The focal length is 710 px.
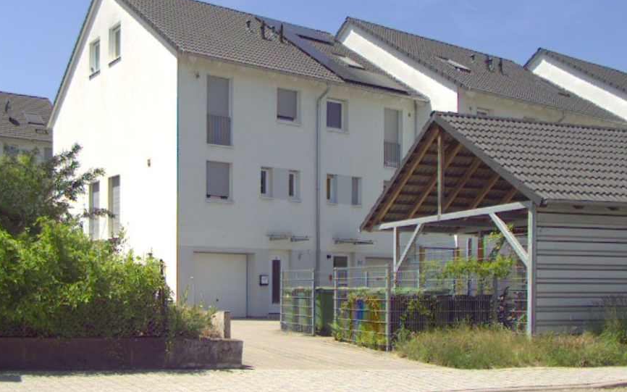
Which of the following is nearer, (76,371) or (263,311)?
(76,371)

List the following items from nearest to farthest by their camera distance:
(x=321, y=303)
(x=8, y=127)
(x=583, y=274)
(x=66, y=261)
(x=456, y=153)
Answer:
(x=66, y=261) < (x=583, y=274) < (x=321, y=303) < (x=456, y=153) < (x=8, y=127)

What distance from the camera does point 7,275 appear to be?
8.55 meters

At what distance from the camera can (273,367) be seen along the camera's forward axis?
33.0 ft

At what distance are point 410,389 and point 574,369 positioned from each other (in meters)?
3.53

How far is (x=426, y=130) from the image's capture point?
17005mm

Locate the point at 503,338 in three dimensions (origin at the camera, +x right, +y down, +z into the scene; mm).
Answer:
(3197, 2370, 12767)

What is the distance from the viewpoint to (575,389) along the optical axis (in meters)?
10.2

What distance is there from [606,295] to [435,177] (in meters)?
4.22

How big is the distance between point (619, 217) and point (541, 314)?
2.51 metres

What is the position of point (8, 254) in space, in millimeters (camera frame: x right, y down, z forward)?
(-3963, 696, 8784)

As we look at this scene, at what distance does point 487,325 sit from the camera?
13.7 meters

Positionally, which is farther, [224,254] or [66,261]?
[224,254]

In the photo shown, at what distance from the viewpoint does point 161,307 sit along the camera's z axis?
9.82 metres

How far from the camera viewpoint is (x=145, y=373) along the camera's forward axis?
898cm

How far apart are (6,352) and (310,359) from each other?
485 centimetres

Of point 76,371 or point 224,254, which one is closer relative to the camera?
point 76,371

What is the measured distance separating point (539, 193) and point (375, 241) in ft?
48.7

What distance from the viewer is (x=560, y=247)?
14.2m

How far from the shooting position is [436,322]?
13768 mm

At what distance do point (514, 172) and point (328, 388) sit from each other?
23.1 feet

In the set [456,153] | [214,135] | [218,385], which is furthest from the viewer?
[214,135]

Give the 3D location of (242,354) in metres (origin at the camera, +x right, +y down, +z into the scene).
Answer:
(-1.17, 2.51, 11.62)
